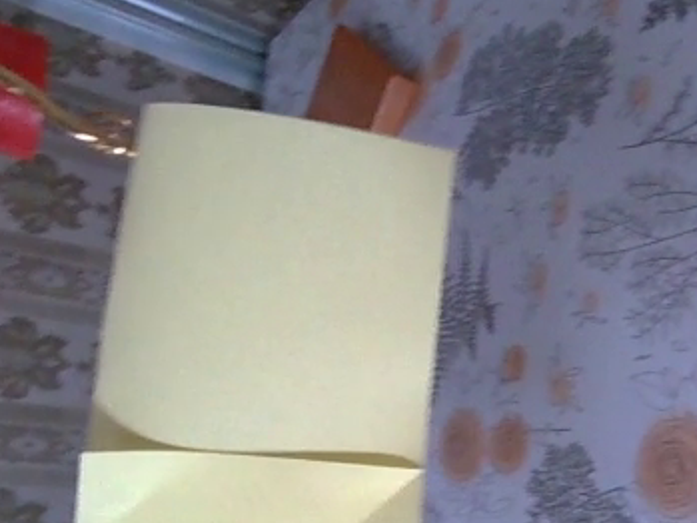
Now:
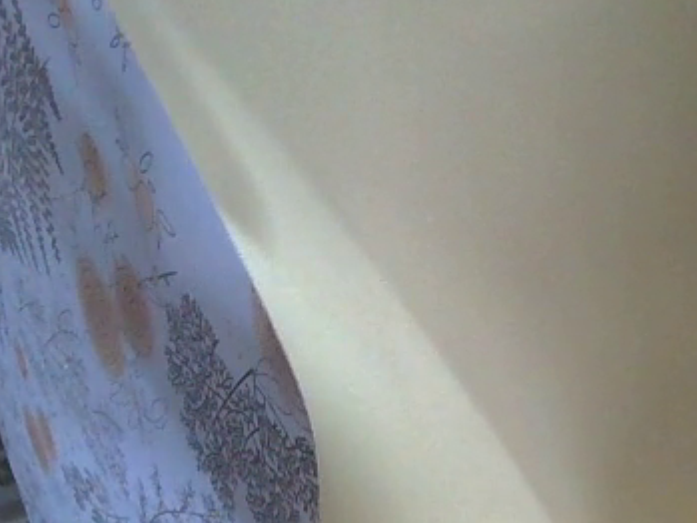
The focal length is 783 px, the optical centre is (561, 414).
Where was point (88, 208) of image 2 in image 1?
[493, 382]
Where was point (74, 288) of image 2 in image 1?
[441, 423]
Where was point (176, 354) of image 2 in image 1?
[545, 473]
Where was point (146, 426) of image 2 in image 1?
[478, 515]
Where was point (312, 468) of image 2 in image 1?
out of view
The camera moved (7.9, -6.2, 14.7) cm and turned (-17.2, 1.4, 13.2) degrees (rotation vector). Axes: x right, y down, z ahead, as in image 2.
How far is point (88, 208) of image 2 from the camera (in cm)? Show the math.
Same point in image 1: (493, 382)
Lens distortion: small
With the camera's turn undone = (493, 382) rotated by (17.2, -1.4, -13.2) degrees = (435, 158)
Parallax in x = 435 - 88 = 347 px
Pixels from centre = 435 - 561 = -126 px
Depth = (focal length * move right - pixels from centre * move ahead) / parallax = (783 * 7.9 - (-126) * 14.7) / 347 = (6185.7 - (-1852.2)) / 347 = 8037.9 / 347 = 23.2 cm
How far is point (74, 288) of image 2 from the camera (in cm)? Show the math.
Same point in image 1: (441, 423)
Lens distortion: small
With the camera's turn undone = (441, 423) rotated by (17.2, -1.4, -13.2) degrees = (394, 215)
Parallax in x = 394 - 74 = 320 px
Pixels from centre = 394 - 561 = -167 px
Depth = (focal length * move right - pixels from centre * move ahead) / parallax = (783 * 7.9 - (-167) * 14.7) / 320 = (6185.7 - (-2454.9)) / 320 = 8640.6 / 320 = 27.0 cm
